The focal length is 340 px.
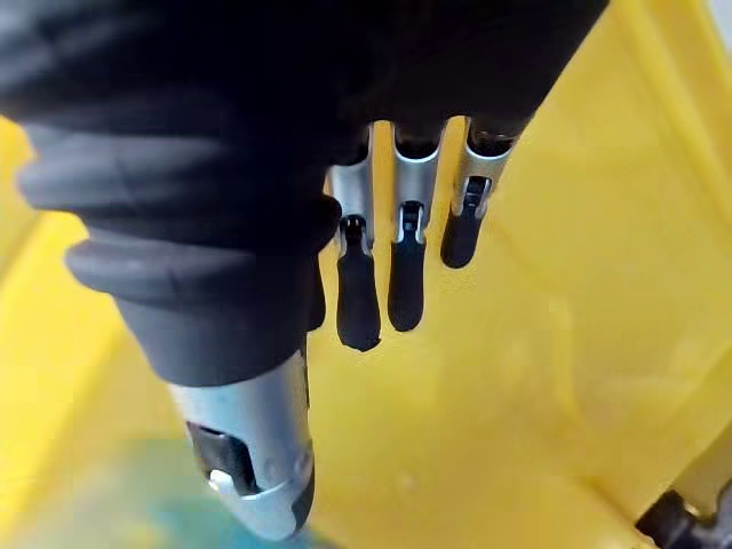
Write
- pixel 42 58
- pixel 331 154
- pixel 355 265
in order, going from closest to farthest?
pixel 42 58 < pixel 331 154 < pixel 355 265

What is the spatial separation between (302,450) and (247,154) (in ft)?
0.193

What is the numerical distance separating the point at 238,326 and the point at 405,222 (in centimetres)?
8.0

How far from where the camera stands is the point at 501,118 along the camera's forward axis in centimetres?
7.4

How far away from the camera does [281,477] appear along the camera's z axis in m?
0.070

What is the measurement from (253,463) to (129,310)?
0.036 meters

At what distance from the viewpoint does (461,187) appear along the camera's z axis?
0.120 meters

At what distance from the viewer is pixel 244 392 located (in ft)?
0.190

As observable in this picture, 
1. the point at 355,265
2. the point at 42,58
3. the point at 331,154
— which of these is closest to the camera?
the point at 42,58

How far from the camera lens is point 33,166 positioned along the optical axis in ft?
0.151

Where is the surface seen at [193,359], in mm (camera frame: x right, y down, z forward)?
(-26, 12, 55)

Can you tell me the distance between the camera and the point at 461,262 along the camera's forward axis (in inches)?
5.48

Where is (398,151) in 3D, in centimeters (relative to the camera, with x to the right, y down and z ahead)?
(1.2, -3.8, 9.6)

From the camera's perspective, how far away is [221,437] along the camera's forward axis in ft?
0.203

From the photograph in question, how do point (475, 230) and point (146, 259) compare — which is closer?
point (146, 259)

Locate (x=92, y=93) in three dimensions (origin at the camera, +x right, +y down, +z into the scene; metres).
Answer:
(-0.029, -0.021, 0.038)

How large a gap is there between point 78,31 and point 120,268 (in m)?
0.027

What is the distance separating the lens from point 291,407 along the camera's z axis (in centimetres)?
6.7

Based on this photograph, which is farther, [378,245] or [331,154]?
[378,245]

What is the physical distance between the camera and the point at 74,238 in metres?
0.102

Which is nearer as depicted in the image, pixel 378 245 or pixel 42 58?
pixel 42 58

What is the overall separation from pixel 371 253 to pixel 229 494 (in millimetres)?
80
